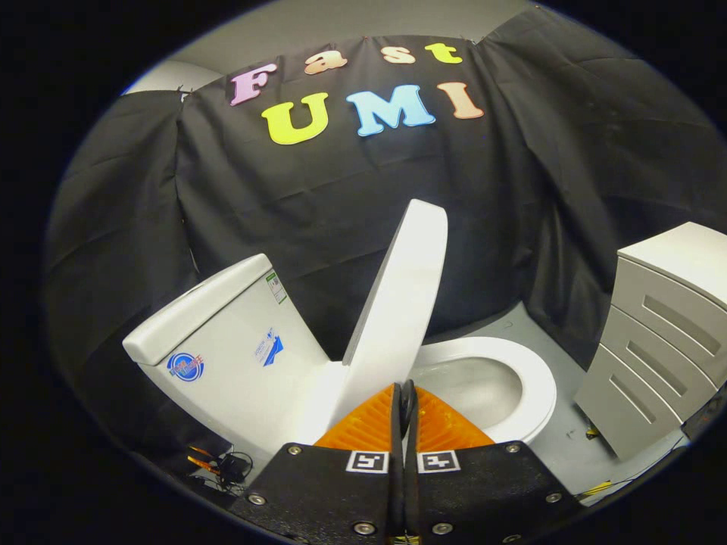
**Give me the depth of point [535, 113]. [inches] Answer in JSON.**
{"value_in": 28.1}

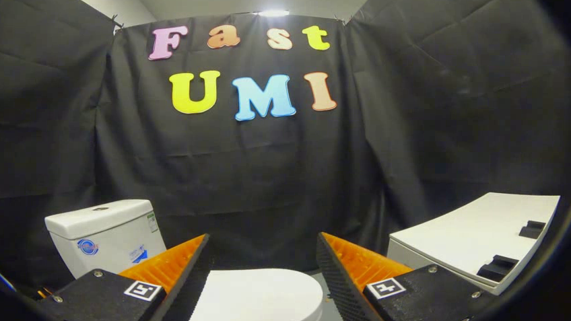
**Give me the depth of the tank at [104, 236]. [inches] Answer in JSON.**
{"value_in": 13.4}

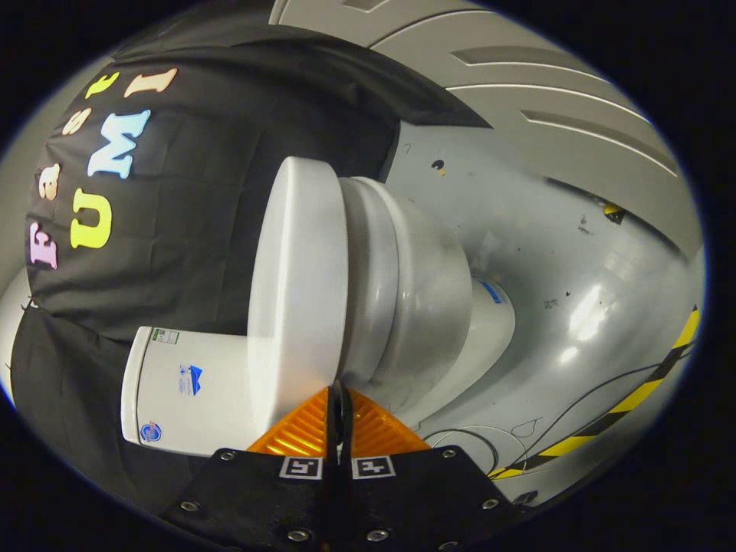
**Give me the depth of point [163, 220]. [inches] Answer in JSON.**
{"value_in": 29.5}

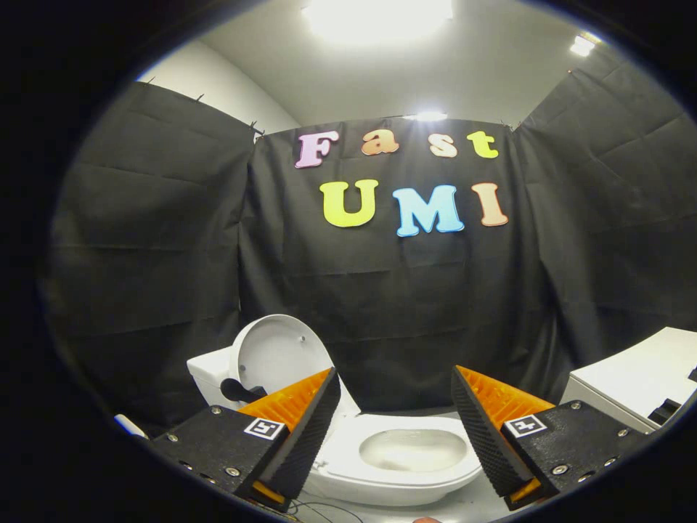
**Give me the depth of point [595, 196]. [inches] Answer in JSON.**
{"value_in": 21.8}

